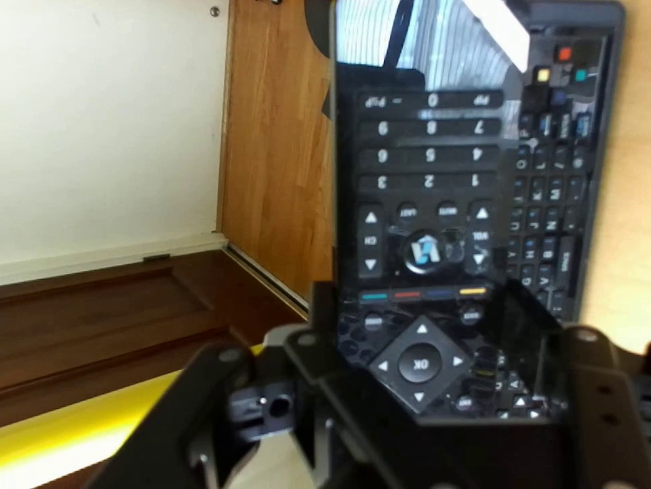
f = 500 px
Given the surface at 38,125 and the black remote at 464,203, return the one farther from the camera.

the surface at 38,125

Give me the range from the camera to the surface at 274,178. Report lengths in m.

approximately 1.77m

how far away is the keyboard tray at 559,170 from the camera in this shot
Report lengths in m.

approximately 0.15m

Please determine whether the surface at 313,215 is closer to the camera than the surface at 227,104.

yes

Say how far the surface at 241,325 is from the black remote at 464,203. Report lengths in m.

approximately 1.54m

